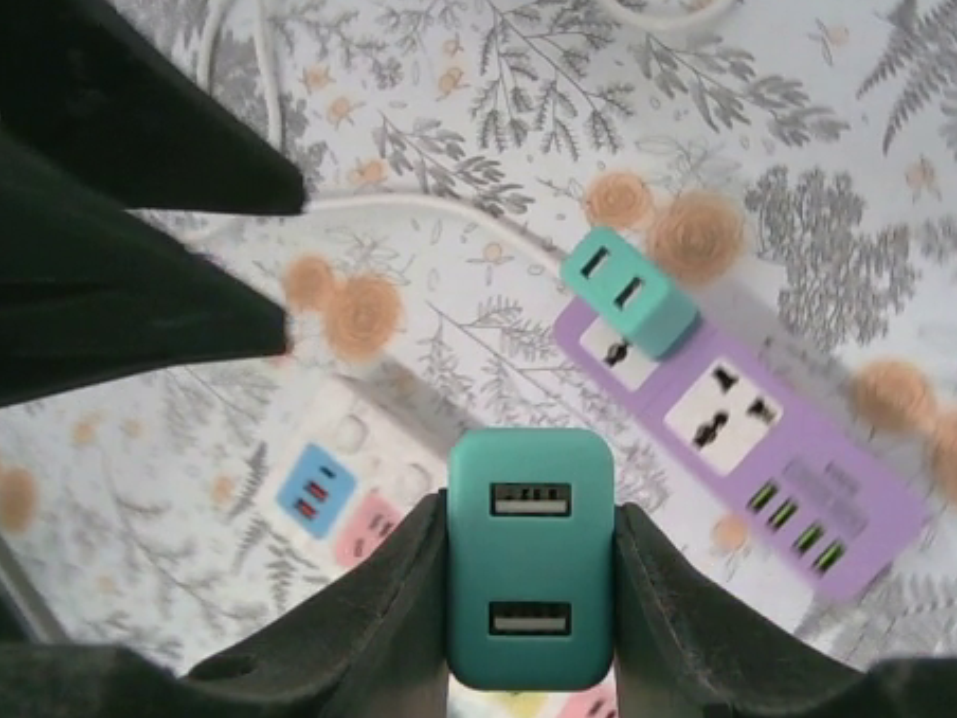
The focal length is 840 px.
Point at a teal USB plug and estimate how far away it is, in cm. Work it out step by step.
Pixel: (528, 488)
Edge pixels: (530, 428), (530, 689)
Size in the image = 689 - 428 = 261 px
Physical size ≈ 3.9 cm
Distance = focal length · physical size / size in the image = 840 · 3.9 / 261 = 12.6 cm
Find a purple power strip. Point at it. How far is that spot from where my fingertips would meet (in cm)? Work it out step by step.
Where the fingertips would meet: at (534, 517), depth ≈ 14.9 cm
Purple power strip: at (816, 496), depth ≈ 30.0 cm
Ahead = object depth - fingertip depth = 30.0 - 14.9 = 15.1 cm
Right of the fingertips ≈ 10.0 cm
Down from the fingertips ≈ 1.2 cm
Total distance = √(ahead² + right² + down²) = √(15.1² + 10.0² + 1.2²) = 18.2 cm
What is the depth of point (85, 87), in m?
0.212
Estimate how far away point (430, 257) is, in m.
0.417
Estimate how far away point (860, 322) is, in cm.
33.2
